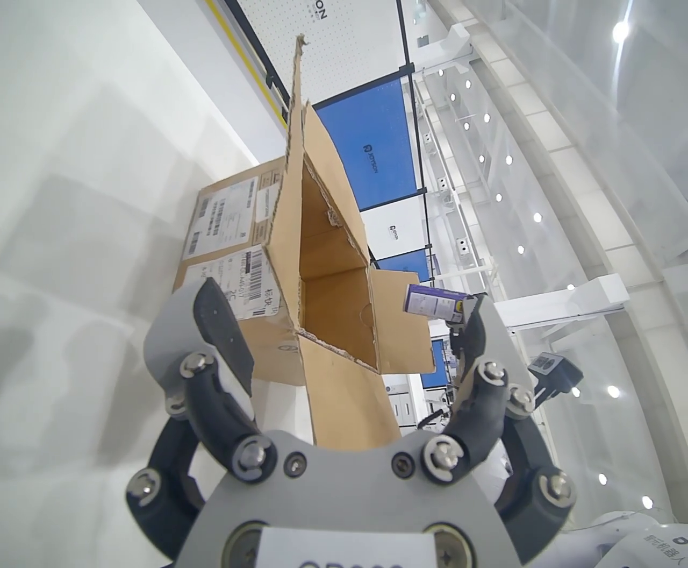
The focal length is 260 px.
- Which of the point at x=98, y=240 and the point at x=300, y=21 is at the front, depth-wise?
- the point at x=98, y=240
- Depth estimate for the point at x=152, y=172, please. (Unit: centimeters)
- 28.7 cm
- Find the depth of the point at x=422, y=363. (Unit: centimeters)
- 51.2 cm
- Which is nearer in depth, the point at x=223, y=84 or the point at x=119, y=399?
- the point at x=119, y=399
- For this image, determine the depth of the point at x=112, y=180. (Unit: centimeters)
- 24.3 cm
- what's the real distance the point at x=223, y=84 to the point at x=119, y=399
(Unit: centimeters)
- 186.7 cm
